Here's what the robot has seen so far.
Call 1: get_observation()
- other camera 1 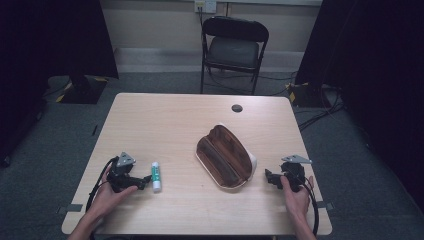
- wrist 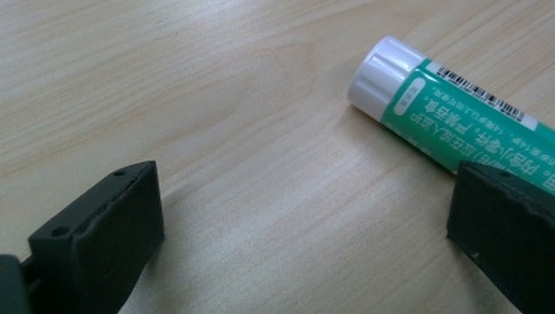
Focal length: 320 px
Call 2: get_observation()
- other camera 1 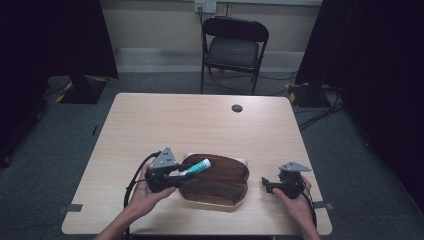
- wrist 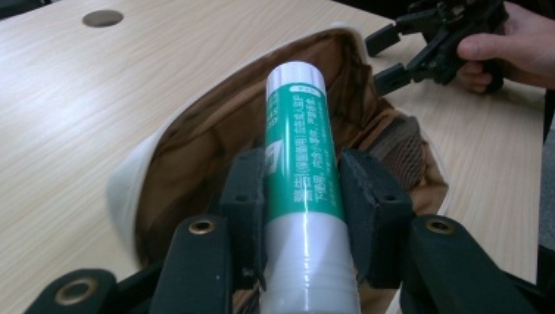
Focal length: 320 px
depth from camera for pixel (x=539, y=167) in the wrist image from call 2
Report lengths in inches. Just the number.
11.7
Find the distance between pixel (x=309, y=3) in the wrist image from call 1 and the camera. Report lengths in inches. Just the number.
5.9
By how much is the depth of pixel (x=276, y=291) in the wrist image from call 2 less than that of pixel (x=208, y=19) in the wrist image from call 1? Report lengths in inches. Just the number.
2.5
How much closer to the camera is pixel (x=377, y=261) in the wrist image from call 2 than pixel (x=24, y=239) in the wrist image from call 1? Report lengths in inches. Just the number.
0.9
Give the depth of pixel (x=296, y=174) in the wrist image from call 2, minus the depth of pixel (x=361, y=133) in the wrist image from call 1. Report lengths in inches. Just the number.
-0.8
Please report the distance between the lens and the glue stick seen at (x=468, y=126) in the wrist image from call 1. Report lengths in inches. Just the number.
3.8
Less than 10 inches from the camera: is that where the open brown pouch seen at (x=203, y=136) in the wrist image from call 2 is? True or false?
True
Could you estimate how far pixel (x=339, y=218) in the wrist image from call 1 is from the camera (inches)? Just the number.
4.2
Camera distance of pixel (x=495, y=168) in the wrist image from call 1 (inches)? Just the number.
3.4
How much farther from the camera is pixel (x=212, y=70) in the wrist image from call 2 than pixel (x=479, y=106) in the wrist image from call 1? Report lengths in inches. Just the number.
10.1
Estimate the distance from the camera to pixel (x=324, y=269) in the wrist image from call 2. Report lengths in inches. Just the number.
3.2
